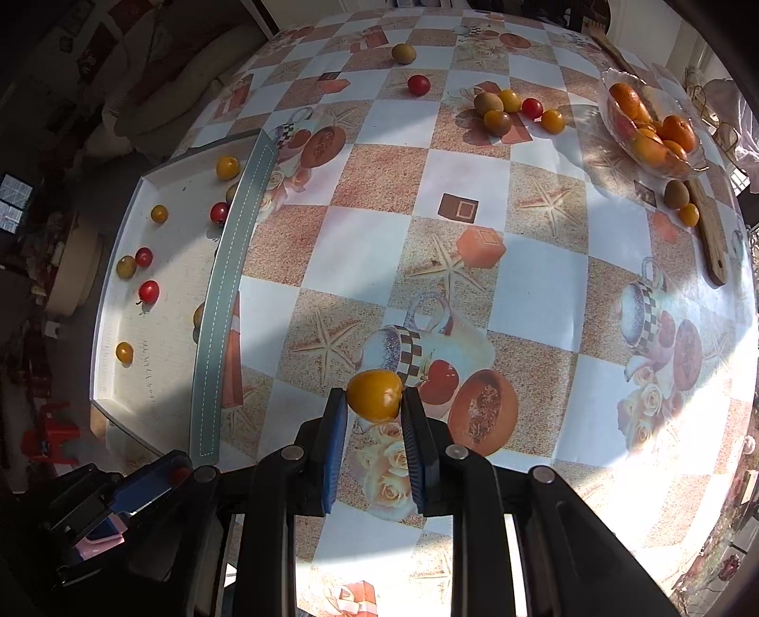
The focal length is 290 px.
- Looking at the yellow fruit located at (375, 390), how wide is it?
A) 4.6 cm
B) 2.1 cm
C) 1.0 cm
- B
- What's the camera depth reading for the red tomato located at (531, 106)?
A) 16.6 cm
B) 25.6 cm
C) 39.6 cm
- A
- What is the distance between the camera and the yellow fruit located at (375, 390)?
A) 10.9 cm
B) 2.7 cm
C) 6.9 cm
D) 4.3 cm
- A
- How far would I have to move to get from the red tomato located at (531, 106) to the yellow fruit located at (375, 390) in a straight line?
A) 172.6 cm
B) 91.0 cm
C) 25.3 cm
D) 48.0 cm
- C
